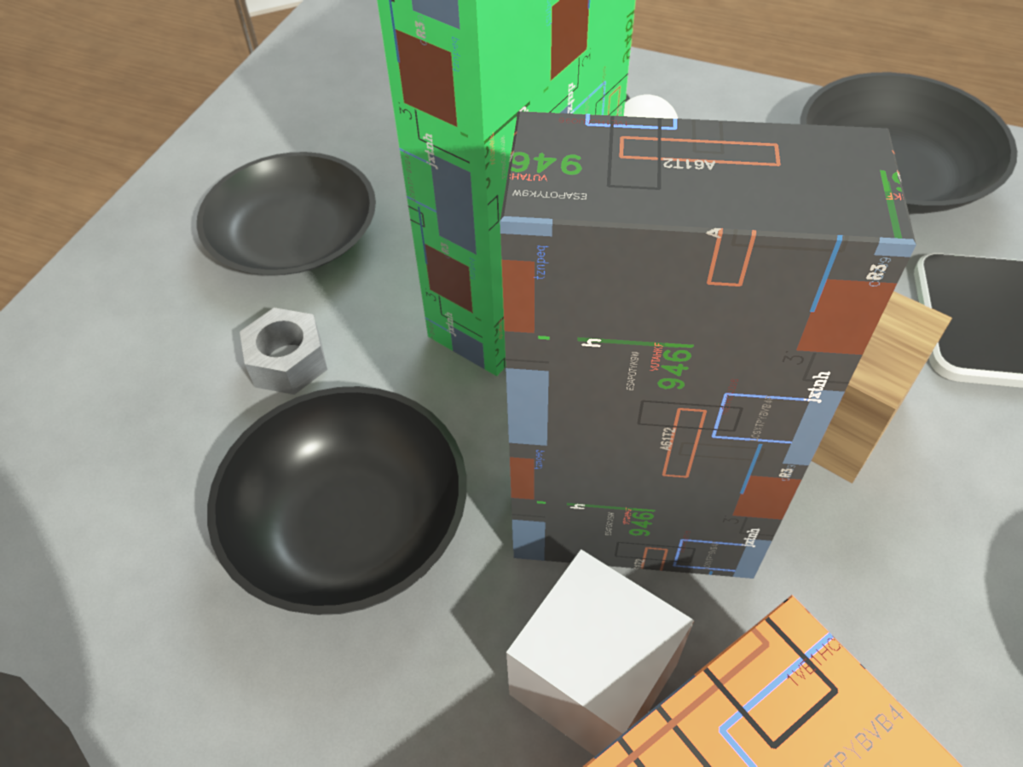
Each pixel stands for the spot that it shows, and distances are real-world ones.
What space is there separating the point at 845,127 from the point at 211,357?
0.29 metres

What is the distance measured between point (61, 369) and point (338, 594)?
17.7 cm

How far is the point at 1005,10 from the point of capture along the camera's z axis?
181.0cm

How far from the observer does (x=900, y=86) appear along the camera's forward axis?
0.47m

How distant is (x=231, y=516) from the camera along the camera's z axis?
32.7cm

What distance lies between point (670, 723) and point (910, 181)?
32.8 cm

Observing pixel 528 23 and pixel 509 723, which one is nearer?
pixel 528 23

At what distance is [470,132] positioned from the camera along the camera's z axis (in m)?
0.28

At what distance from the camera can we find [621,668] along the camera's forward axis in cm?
26.6

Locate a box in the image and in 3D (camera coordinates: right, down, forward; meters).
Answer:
(684,325), at (0.042, -0.014, 0.217)

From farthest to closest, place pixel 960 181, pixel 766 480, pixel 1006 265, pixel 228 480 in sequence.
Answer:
pixel 960 181 > pixel 1006 265 > pixel 228 480 > pixel 766 480

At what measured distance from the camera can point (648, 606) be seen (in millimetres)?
278

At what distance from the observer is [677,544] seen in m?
0.31

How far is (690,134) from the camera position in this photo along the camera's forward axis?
21.0cm

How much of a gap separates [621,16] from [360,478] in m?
0.20

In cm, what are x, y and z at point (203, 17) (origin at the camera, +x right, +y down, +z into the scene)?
(-64.8, -77.0, 185.3)

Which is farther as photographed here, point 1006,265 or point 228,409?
point 1006,265

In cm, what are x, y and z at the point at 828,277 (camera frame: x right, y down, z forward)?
(7.1, -2.4, 19.8)
